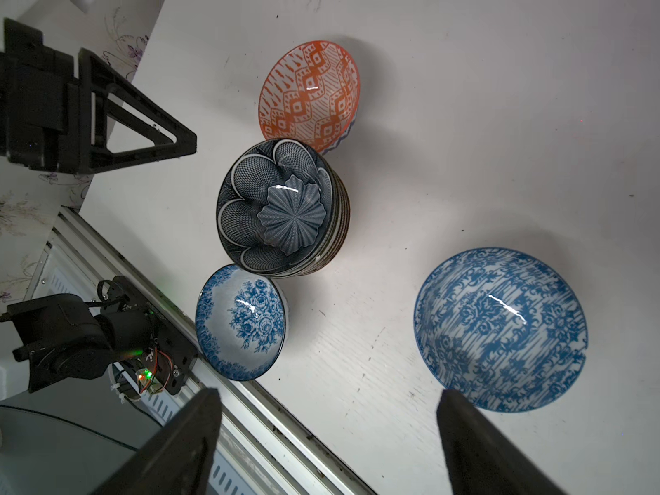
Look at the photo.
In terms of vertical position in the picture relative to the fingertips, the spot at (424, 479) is further down.
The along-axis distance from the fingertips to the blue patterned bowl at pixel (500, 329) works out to 13.2 centimeters.
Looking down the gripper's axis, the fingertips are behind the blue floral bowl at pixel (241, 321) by 20.9 centimeters.
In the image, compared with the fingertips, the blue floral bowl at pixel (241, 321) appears higher.
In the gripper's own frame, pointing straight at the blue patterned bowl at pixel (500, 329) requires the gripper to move down.
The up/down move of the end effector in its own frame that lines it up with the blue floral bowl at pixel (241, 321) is 14.6 centimeters down.
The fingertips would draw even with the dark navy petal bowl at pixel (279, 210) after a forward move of 20.5 centimeters.
